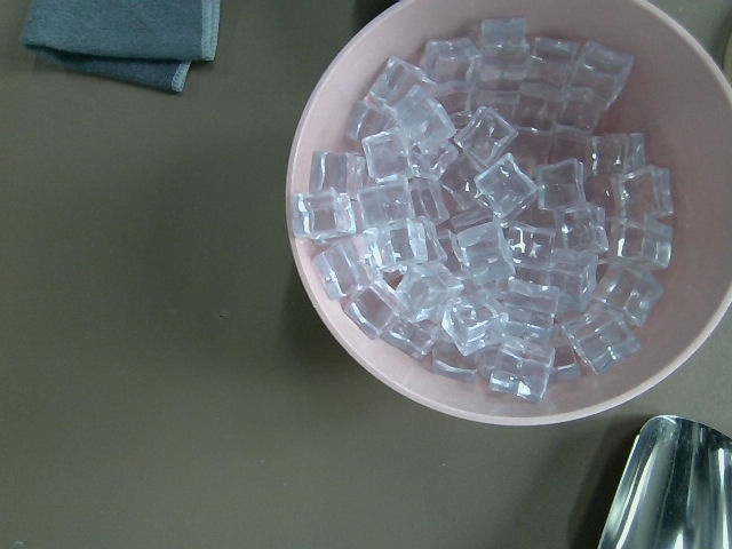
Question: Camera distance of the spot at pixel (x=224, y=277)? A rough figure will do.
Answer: 35cm

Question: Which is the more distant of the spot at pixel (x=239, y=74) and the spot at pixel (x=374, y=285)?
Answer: The spot at pixel (x=239, y=74)

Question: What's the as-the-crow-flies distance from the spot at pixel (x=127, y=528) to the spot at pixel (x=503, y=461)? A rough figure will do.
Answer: 25cm

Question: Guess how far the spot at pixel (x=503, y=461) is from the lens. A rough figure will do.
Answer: 32cm

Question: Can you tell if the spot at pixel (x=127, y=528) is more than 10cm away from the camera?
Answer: Yep

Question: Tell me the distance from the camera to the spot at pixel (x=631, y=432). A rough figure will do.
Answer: 31cm

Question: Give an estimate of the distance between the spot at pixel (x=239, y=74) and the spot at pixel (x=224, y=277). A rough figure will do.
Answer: 14cm

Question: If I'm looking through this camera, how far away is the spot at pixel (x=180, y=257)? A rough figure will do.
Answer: 35cm

